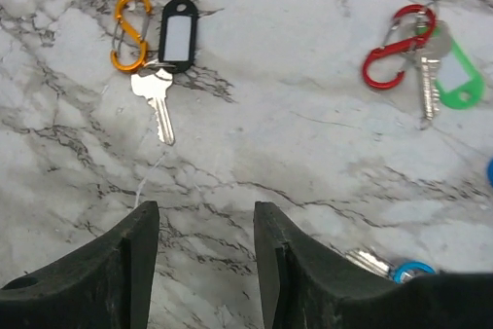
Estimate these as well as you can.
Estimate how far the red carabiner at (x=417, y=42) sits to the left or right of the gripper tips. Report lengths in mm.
right by 110
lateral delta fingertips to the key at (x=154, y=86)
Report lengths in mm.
left by 32
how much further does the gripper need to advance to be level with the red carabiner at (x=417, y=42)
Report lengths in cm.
9.3
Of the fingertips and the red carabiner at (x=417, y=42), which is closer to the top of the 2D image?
the red carabiner at (x=417, y=42)
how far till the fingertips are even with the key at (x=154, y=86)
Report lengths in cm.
9.7
